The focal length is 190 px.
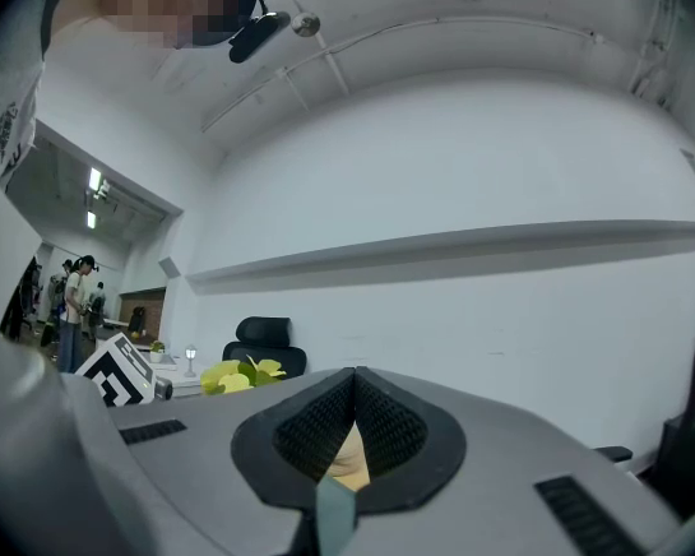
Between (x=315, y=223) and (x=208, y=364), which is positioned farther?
(x=208, y=364)

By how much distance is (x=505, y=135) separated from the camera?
0.711m

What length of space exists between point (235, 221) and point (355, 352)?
51.89 inches

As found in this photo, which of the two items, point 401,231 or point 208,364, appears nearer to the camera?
point 401,231

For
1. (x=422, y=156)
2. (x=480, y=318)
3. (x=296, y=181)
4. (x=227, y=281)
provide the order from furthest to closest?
(x=227, y=281), (x=296, y=181), (x=422, y=156), (x=480, y=318)

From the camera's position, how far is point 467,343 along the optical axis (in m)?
0.713

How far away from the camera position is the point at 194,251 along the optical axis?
156.8cm

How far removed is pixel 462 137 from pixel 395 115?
50.9 cm

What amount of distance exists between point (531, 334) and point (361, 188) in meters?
1.072

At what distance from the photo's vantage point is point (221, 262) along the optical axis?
1.297 m

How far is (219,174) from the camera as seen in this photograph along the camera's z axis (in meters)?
1.887

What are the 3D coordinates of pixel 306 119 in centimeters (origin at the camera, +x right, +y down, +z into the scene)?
(-39.6, -148.4, 147.8)

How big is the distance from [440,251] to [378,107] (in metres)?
1.213

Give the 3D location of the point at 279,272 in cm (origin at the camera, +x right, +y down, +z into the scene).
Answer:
(-43.9, -3.6, 121.5)

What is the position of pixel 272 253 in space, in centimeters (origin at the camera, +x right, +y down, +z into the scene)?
(-44.1, -14.4, 108.4)

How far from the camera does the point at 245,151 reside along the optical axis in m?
1.793

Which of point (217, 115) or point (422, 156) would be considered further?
point (217, 115)

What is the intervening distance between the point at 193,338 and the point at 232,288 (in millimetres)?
767

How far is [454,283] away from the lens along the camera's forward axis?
798 millimetres

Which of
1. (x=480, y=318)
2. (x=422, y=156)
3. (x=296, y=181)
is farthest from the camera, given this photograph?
(x=296, y=181)

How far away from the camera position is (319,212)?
3.371ft

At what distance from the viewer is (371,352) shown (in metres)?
0.863

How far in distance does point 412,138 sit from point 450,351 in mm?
1151
